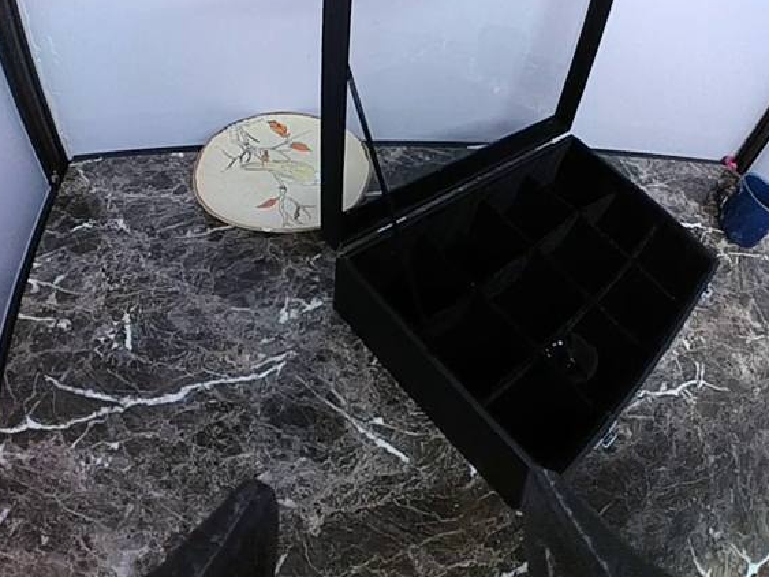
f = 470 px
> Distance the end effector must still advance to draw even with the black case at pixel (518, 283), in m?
about 0.341 m
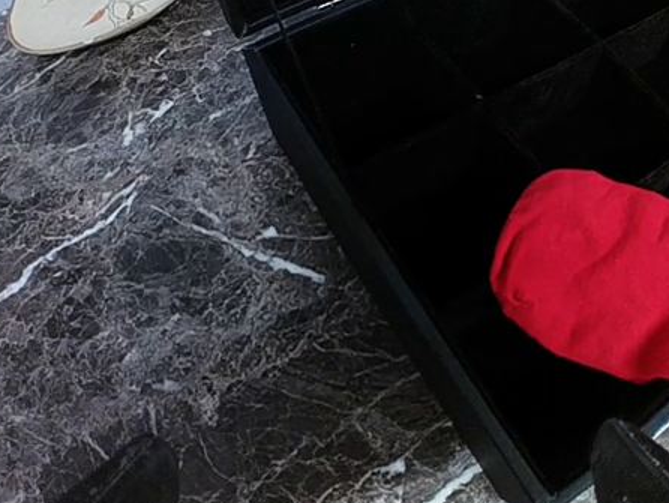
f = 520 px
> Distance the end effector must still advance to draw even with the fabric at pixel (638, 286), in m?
about 0.098 m
